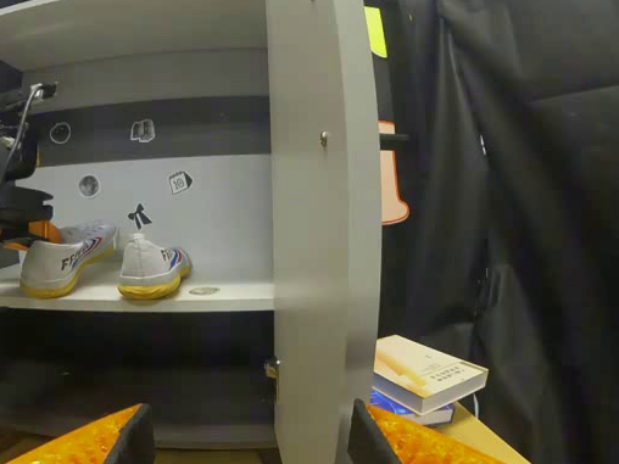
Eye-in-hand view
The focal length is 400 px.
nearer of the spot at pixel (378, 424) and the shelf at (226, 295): The spot at pixel (378, 424)
